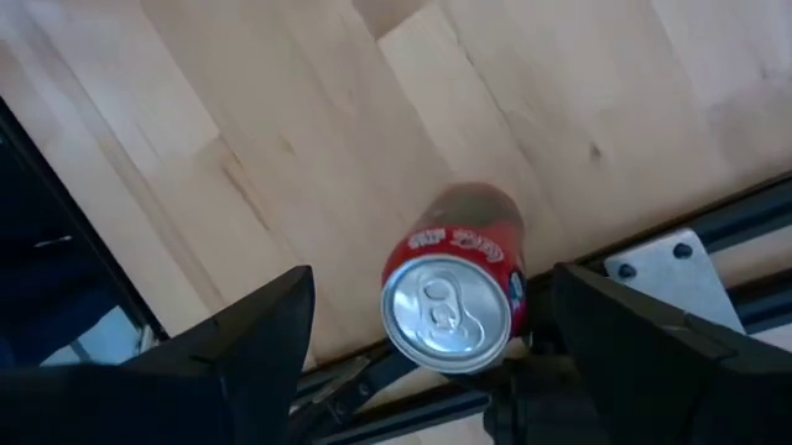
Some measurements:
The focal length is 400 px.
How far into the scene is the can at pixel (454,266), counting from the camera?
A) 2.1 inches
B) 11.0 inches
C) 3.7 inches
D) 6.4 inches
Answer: D)
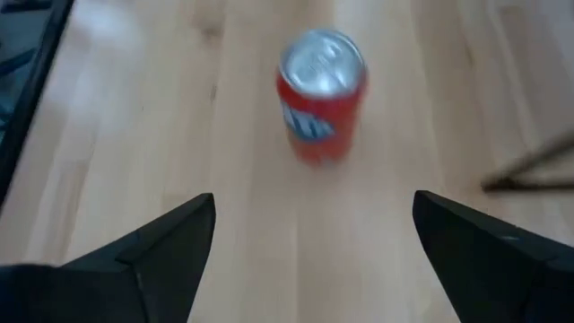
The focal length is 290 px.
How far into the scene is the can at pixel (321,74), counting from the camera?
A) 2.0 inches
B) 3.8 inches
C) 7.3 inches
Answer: C)
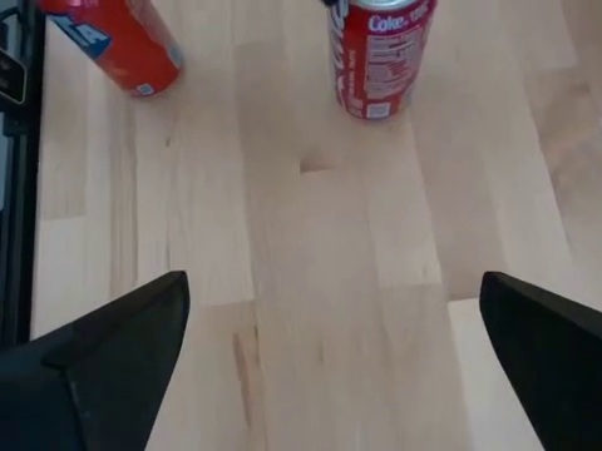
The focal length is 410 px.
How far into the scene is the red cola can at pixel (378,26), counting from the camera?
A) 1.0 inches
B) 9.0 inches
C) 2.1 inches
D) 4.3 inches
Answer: B)
